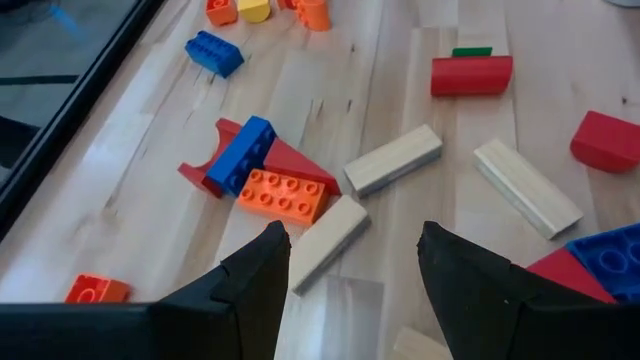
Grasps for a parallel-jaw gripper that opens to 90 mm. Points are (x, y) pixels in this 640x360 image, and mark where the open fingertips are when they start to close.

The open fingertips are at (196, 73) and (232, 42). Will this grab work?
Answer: Yes

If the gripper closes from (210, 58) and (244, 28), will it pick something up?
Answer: No

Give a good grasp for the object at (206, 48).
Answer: [[197, 78], [245, 43]]

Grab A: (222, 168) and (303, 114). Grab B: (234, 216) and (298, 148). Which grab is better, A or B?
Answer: B

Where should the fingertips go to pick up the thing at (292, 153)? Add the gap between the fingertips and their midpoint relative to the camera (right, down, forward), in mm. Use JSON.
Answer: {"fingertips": [[237, 222], [309, 153]], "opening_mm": 81, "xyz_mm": [-40, 3, 266]}

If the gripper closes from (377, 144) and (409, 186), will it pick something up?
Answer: Yes

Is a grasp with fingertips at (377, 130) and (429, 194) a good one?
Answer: Yes

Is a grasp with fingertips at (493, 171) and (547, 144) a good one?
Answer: No

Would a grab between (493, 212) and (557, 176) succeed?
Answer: Yes

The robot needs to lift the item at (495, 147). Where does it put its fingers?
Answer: [[492, 205], [547, 172]]

